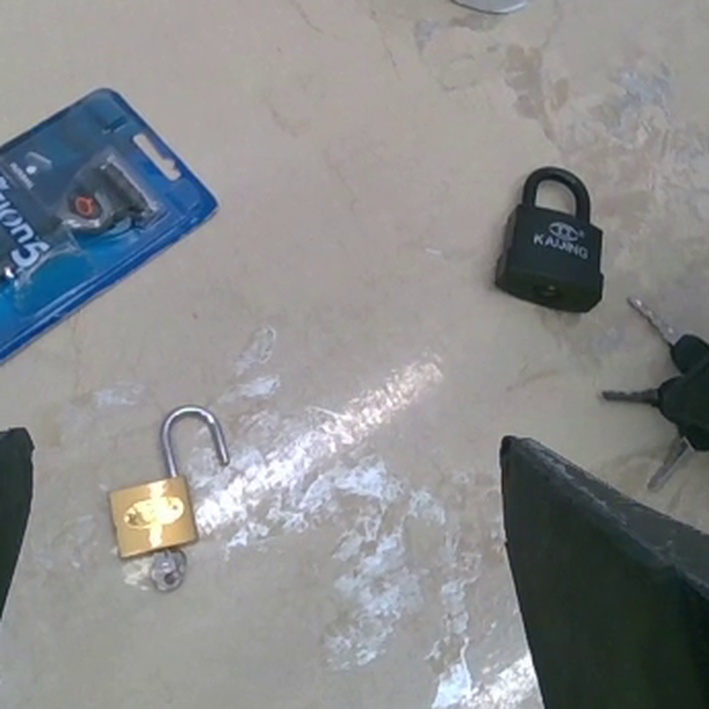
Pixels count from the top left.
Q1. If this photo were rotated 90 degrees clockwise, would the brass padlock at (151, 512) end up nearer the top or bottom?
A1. top

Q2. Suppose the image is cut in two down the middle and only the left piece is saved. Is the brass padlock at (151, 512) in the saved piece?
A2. yes

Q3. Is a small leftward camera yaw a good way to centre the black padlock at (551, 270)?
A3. no

